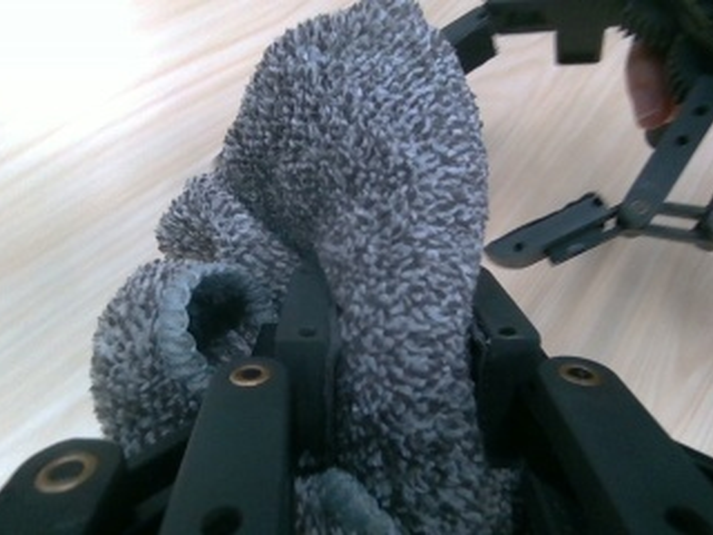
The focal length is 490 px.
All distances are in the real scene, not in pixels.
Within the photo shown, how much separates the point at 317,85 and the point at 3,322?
0.17m

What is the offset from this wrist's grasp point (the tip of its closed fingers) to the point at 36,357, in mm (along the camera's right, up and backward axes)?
(-126, -26, -63)

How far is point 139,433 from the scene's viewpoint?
0.267 ft

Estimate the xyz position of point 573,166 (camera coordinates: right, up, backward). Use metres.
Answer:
(0.134, 0.063, -0.301)

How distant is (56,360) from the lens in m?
0.18

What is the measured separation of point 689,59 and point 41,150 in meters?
0.26

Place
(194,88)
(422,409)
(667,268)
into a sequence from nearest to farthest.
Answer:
(422,409) < (194,88) < (667,268)

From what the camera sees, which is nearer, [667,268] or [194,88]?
[194,88]

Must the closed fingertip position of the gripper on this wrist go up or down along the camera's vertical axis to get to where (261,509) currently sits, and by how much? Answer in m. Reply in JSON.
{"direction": "down", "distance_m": 0.016}

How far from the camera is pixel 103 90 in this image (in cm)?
23.6

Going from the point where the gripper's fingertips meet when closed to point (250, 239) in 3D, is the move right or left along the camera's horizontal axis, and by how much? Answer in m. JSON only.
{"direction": "left", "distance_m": 0.027}

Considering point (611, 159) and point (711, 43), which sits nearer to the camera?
point (711, 43)

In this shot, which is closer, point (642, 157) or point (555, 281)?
point (555, 281)

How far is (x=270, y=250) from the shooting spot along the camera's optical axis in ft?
0.31

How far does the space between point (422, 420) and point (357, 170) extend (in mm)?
38

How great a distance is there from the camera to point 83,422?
0.17m

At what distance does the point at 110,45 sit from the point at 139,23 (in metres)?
0.02

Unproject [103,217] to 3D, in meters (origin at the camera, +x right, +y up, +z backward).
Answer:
(-0.111, 0.022, -0.208)

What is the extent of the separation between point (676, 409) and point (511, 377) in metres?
0.23

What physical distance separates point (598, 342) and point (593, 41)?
143 millimetres

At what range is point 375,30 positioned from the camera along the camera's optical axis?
0.08 metres

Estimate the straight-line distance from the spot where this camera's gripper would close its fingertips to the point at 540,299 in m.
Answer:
0.16

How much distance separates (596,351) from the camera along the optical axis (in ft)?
0.80

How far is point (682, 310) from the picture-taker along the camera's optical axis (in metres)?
0.27

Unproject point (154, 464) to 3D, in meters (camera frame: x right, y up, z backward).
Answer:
(-0.027, -0.026, -0.063)

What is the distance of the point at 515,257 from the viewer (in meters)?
0.16

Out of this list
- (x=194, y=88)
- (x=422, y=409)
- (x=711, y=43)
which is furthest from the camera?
(x=194, y=88)
